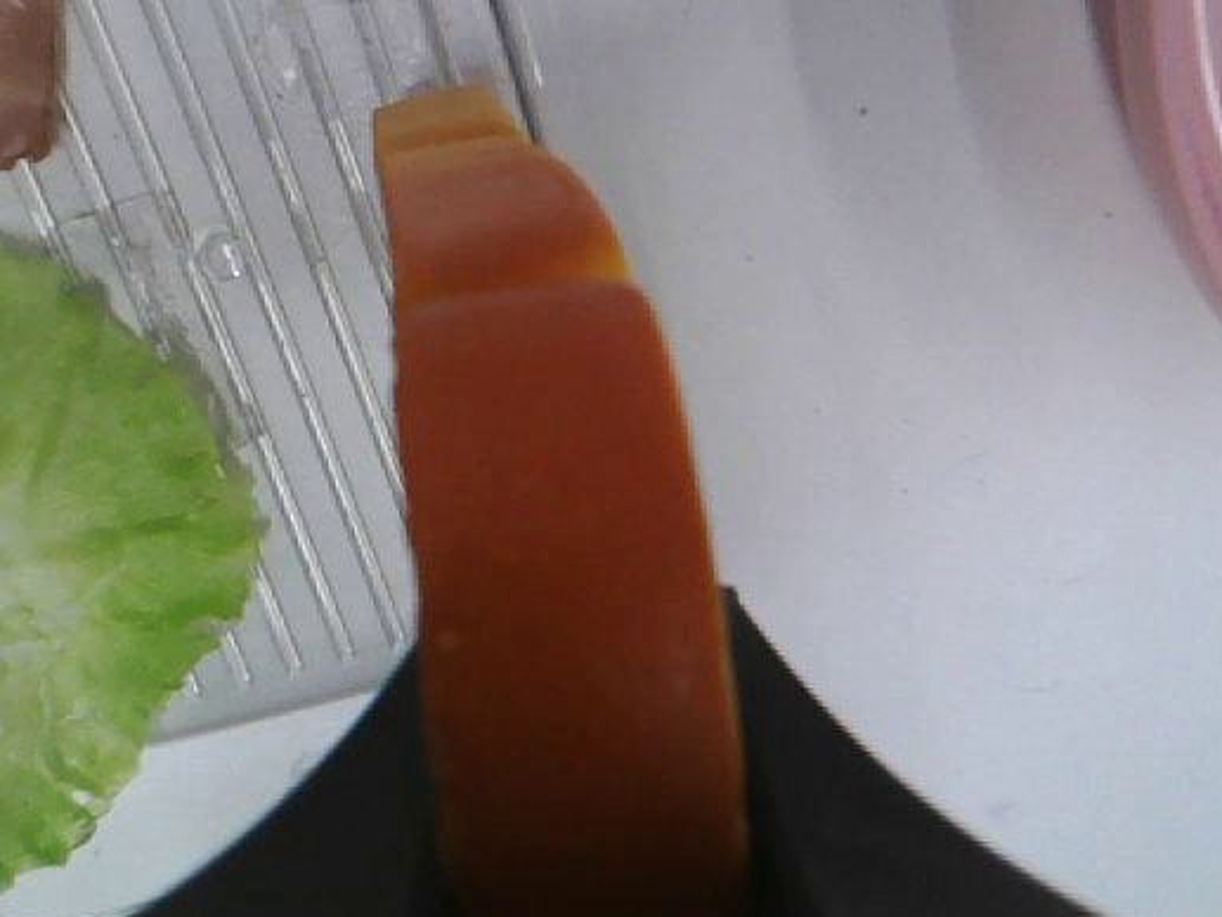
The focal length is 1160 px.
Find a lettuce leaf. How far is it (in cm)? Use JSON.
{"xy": [48, 528], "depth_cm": 21.6}
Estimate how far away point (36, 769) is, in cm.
21.5
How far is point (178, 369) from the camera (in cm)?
22.0
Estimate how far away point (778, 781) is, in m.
0.080
